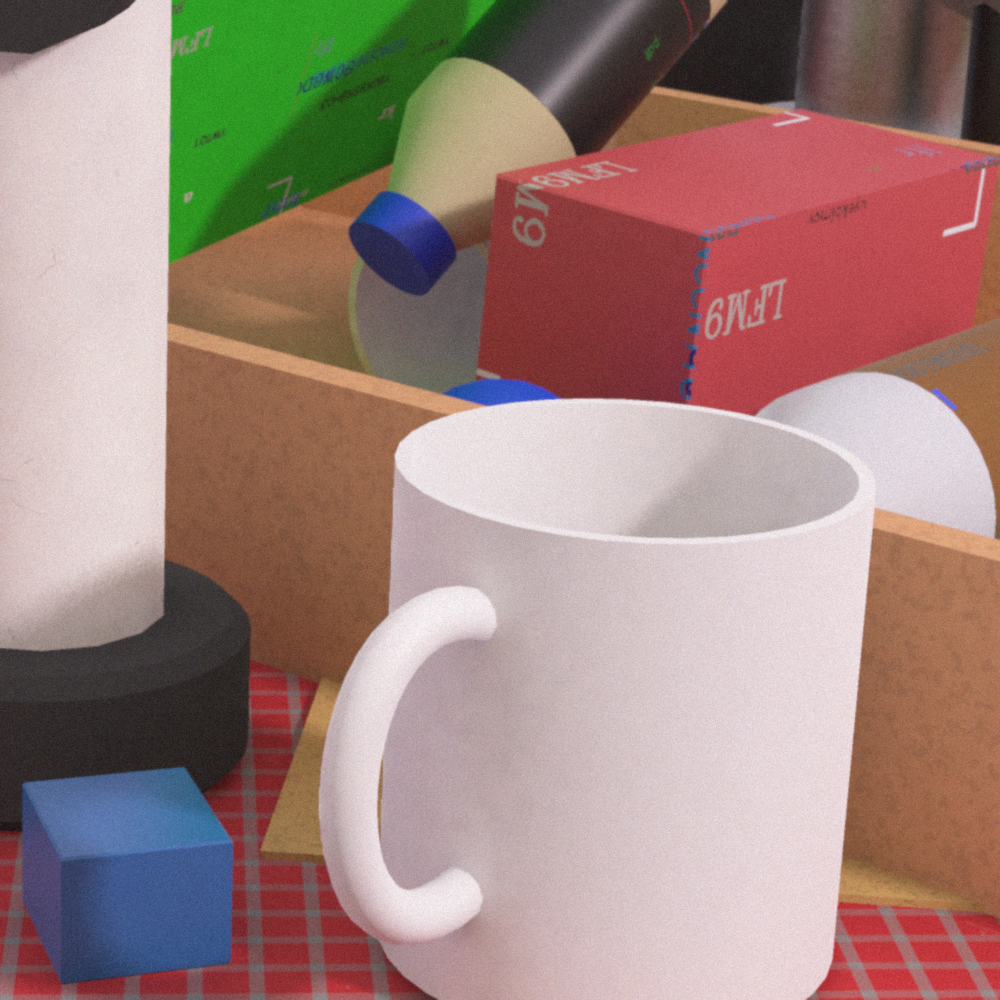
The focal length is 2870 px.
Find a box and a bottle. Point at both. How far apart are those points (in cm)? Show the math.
Box: at (732, 261), depth ≈ 75.6 cm
Bottle: at (513, 118), depth ≈ 83.1 cm
Difference across the image ≈ 7.5 cm
Depth difference = 83.1 − 75.6 = 7.5 cm
Straight-line distance = √(difference across the image² + depth difference²) = √(7.5² + 7.5²) = 10.6 cm
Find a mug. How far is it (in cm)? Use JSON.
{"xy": [606, 706], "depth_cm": 50.4}
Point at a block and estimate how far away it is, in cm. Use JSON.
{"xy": [126, 874], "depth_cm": 53.6}
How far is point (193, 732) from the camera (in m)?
0.610
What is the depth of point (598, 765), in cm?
50.7
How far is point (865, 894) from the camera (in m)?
0.588
